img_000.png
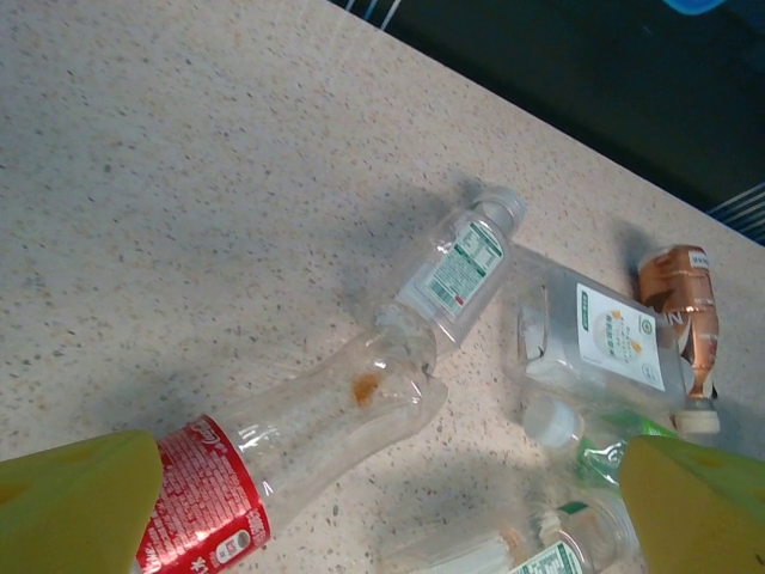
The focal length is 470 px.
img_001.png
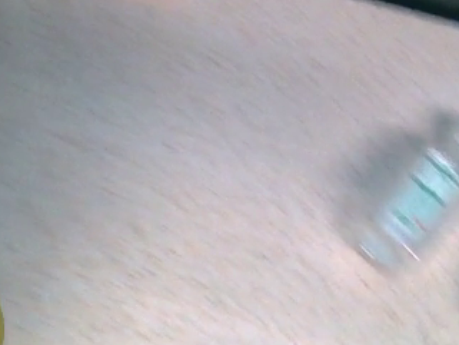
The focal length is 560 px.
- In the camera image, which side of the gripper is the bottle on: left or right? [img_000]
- Left
